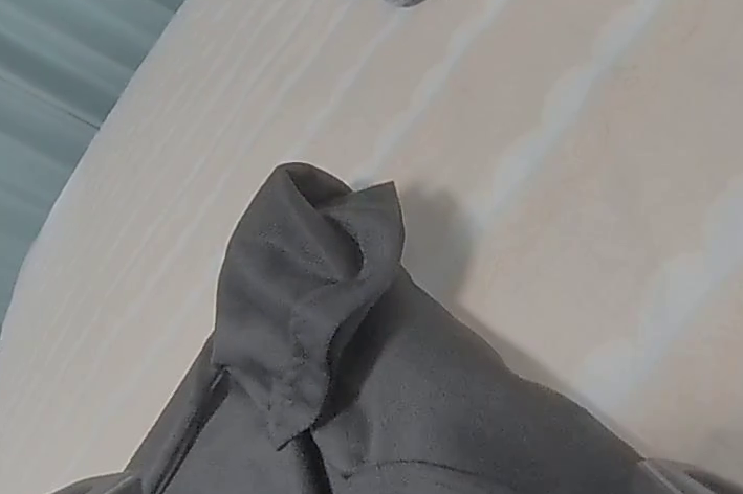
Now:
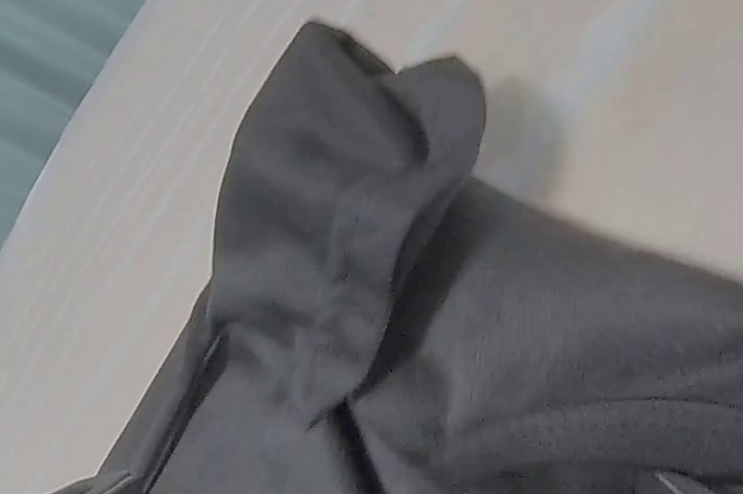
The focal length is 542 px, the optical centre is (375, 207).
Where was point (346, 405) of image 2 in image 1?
[307, 432]
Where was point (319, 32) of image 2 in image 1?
[285, 173]
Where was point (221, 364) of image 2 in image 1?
[223, 392]
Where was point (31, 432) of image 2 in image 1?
[61, 434]
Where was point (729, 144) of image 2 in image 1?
[578, 273]
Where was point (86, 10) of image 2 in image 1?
[110, 27]
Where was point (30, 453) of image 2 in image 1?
[60, 452]
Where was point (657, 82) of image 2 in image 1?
[541, 213]
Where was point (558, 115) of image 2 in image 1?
[471, 228]
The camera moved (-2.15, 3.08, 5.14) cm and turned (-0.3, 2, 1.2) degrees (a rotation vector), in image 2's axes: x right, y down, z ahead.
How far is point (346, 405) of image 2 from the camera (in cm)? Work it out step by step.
Match in image 1: (307, 432)
Lens distortion: too large to triangulate
Depth by eye ≈ 14.3 cm
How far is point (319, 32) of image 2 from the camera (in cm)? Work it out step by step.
Match in image 1: (285, 173)
Lens distortion: small
Corrected for the turn = (285, 173) rotated by (0.3, -2, -1.2) degrees = (265, 172)
Shift in y = 172 - 32 = 140 px
Pixels from centre = 172 - 207 = -35 px
Depth = (focal length · move down - pixels from centre · move ahead) / shift = (542 · 3.08 - (-35) · 5.14) / 140 = (1669.36 - (-179.9)) / 140 = 1849.26 / 140 = 13.2 cm
